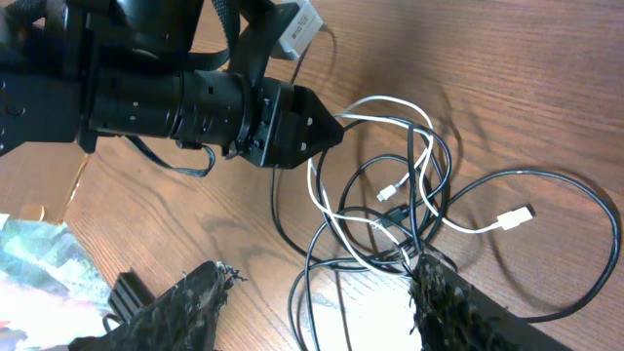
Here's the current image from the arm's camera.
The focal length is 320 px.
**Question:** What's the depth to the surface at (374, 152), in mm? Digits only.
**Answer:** 383

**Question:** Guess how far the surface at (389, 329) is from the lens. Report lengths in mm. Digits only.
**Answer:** 333

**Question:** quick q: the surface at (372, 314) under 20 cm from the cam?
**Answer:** no

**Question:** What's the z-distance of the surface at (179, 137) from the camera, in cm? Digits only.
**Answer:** 21.5

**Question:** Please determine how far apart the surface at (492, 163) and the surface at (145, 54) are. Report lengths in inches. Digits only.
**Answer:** 12.3

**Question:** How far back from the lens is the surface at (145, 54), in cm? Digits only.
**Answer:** 18.7

